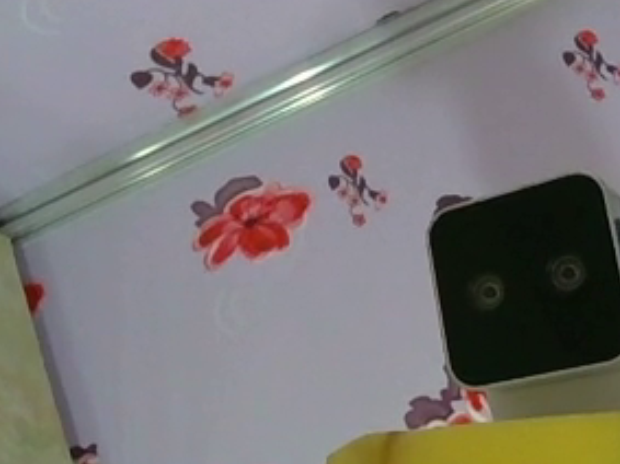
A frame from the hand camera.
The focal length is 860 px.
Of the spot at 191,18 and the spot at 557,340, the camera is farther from the spot at 191,18.
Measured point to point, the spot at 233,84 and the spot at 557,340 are 26.9 inches apart.
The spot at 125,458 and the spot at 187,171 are 11.0 inches apart.
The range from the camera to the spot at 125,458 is 30.9 inches.
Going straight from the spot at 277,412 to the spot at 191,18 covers 13.5 inches.
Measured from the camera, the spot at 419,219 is 31.1 inches away.
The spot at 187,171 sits 33.9 inches from the camera.
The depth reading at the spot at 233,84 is 32.5 inches.
